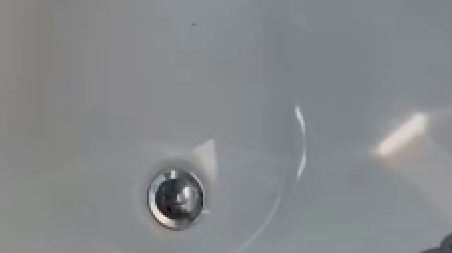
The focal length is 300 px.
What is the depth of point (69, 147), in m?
0.31
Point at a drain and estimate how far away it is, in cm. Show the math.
Location: (177, 197)
Edges: (175, 167), (175, 227)
Span in pixels = 227 - 167 = 60 px
Actual span ≈ 7.0 cm
Distance = focal length * actual span / span in pixels = 300 * 7.0 / 60 = 35.0 cm
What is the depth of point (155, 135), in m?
0.35
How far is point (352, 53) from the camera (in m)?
0.39
